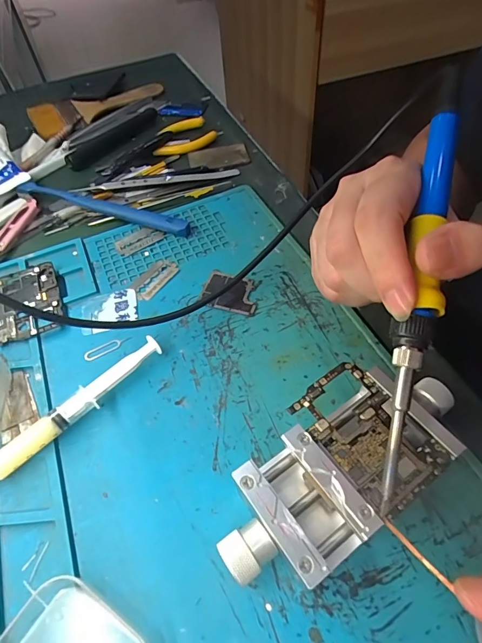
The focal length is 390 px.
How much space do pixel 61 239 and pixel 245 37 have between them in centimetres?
83.1

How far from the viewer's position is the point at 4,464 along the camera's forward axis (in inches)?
8.43

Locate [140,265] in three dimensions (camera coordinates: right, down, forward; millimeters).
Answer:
(-81, -46, 318)

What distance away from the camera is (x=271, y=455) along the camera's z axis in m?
0.219

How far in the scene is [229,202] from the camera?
356 mm

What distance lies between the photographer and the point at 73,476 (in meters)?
0.219

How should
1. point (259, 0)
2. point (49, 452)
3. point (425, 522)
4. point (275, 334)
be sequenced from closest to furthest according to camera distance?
1. point (425, 522)
2. point (49, 452)
3. point (275, 334)
4. point (259, 0)

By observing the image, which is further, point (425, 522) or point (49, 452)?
point (49, 452)

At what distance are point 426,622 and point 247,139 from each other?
1.357 feet

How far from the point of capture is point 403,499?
175mm

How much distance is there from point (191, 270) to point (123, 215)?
8.7 centimetres

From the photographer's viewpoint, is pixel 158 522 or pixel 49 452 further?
pixel 49 452

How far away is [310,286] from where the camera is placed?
291 millimetres

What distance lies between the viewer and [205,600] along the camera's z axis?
18.2 cm

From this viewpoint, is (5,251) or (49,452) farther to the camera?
(5,251)

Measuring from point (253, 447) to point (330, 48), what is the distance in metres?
0.790

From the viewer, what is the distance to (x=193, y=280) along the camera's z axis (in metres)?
0.302

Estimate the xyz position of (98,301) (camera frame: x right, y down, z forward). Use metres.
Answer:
(-0.107, -0.015, 0.295)

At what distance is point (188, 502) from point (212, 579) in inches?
1.45

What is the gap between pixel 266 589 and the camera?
183mm

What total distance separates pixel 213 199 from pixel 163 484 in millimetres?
247

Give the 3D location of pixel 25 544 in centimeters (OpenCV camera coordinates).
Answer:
(-11.0, 11.4, 20.1)

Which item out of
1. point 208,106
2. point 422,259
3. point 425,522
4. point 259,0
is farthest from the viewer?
point 259,0
